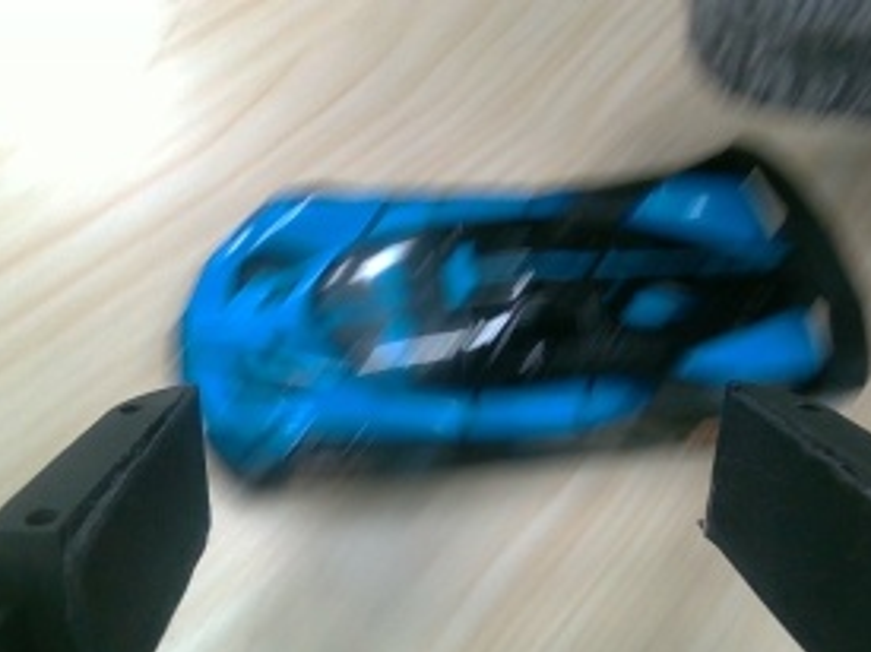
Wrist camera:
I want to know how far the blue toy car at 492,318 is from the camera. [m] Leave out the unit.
0.147
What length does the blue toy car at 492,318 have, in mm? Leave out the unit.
148
